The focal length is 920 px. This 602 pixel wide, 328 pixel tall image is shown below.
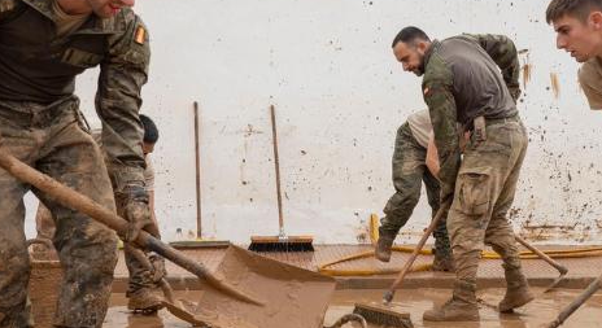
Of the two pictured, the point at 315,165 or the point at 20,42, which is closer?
the point at 20,42

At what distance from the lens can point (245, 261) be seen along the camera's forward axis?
3352 millimetres

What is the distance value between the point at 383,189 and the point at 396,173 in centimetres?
182

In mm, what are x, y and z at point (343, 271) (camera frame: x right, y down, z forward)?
(335, 855, 7305)

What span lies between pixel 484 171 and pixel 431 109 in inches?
19.1

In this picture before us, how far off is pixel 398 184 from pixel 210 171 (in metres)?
2.55

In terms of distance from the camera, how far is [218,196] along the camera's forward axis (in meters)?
9.37

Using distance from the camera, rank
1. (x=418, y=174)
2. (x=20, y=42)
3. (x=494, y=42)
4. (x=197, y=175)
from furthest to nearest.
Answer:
(x=197, y=175)
(x=418, y=174)
(x=494, y=42)
(x=20, y=42)

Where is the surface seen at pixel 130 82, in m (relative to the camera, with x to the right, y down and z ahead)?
(-0.66, -0.31, 3.62)

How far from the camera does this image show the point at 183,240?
9078 millimetres

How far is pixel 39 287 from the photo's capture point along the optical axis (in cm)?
513

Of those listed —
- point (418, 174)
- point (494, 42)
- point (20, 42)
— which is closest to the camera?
point (20, 42)

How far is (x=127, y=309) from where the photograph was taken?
6053 mm

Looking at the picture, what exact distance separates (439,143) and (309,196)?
4.02m

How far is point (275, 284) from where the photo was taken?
3.31 m

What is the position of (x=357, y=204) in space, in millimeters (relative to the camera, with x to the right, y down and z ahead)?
(576, 410, 9389)

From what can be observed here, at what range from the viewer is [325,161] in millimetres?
9413

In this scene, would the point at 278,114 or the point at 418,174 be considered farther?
the point at 278,114

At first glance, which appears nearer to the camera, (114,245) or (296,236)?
(114,245)

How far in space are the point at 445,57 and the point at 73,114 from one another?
263cm

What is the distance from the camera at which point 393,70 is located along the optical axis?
30.9 ft

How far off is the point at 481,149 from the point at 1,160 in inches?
123

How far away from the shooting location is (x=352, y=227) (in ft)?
30.8
